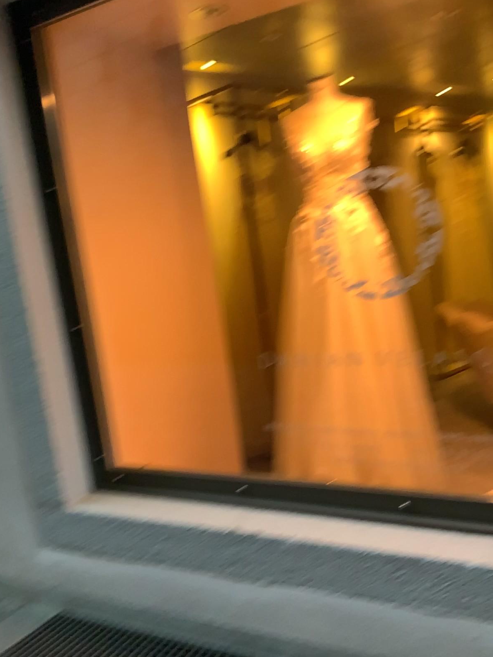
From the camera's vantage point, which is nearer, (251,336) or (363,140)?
(363,140)

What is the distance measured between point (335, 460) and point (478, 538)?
47 cm

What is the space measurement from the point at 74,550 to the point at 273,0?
2.07 metres

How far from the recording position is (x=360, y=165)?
8.68 feet

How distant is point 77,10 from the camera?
2.12 meters

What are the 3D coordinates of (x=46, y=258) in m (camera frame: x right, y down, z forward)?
(-0.68, -0.24, 2.28)

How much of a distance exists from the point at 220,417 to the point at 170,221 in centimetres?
94

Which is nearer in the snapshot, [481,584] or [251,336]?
[481,584]

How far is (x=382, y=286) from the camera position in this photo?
2.64 metres

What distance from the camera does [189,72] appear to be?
3.06 meters

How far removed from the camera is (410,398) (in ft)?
8.64

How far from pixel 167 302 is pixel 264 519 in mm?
1145

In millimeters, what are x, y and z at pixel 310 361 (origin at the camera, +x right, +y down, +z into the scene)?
(261, 133, 2692)

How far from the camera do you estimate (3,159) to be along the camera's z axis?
2211mm

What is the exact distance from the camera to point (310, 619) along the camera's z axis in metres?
1.85

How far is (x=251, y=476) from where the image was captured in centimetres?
220

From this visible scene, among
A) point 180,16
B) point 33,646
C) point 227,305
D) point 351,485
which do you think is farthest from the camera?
point 227,305

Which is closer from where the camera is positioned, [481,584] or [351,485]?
[481,584]

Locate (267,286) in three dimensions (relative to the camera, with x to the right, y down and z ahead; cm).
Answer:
(12, -24, 378)

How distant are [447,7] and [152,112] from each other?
59.6 inches

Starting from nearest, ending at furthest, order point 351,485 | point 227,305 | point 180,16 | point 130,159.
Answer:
1. point 351,485
2. point 180,16
3. point 130,159
4. point 227,305

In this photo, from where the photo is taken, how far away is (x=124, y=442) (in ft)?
8.35

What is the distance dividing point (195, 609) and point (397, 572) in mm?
714
